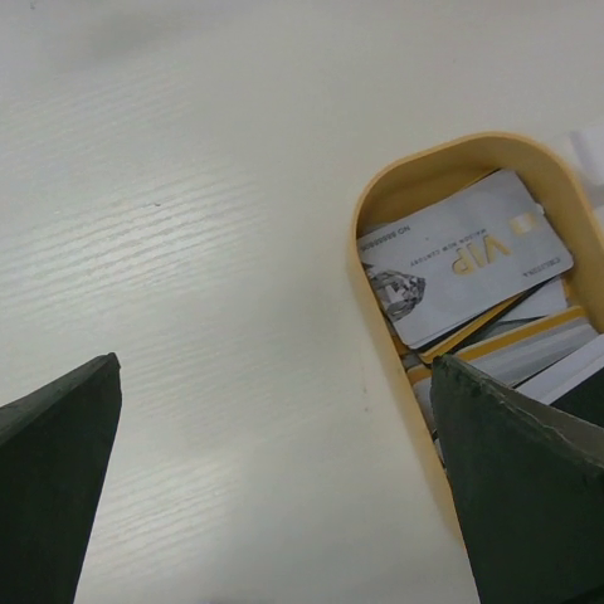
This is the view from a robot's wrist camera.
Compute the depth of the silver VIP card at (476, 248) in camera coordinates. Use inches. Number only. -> 9.7
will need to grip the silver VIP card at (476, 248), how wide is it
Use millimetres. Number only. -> 54
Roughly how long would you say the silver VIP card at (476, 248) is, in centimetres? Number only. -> 8.5
